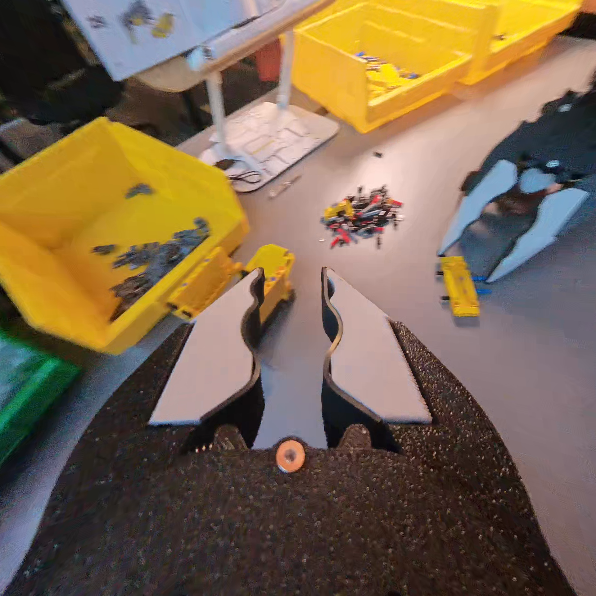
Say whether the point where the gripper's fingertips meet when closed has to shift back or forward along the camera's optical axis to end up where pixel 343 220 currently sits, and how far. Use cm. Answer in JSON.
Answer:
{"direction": "forward", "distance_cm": 18.8}

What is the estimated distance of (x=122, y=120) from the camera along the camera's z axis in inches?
83.85

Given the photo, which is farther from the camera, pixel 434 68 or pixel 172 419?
pixel 434 68

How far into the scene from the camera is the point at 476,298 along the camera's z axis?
25.9 centimetres

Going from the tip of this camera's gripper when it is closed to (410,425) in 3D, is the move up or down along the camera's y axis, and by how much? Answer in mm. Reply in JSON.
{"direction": "down", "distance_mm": 46}

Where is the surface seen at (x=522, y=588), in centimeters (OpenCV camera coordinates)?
(3.4, 4.3, 3.7)

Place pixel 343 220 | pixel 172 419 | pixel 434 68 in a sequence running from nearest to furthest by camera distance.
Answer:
1. pixel 172 419
2. pixel 343 220
3. pixel 434 68

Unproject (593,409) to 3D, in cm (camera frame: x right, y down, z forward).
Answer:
(24.7, 9.4, 20.9)

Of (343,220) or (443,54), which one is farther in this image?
(443,54)

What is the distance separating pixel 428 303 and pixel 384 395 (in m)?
0.24

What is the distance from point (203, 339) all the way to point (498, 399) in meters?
0.26

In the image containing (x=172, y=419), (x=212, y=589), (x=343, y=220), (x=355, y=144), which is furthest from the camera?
(x=355, y=144)

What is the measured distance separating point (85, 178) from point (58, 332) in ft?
0.99

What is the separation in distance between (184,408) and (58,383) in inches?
11.07

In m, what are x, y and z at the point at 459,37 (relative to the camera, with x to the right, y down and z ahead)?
(0.260, -0.420, 0.403)

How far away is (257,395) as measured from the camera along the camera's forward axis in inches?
3.00

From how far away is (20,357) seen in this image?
0.27m

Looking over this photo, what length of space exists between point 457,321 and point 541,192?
177 mm

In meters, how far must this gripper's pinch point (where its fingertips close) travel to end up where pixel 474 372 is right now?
0.20

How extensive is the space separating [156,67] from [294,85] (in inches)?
15.17

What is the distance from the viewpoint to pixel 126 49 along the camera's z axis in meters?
0.25

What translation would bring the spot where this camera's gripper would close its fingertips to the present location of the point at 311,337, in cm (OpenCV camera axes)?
(1.5, 5.8, 12.1)

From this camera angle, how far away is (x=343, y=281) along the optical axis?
12.2cm

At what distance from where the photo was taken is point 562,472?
19.4 centimetres

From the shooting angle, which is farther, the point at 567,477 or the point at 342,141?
the point at 342,141

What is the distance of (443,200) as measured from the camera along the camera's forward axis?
13.33 inches

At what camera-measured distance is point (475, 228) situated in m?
0.31
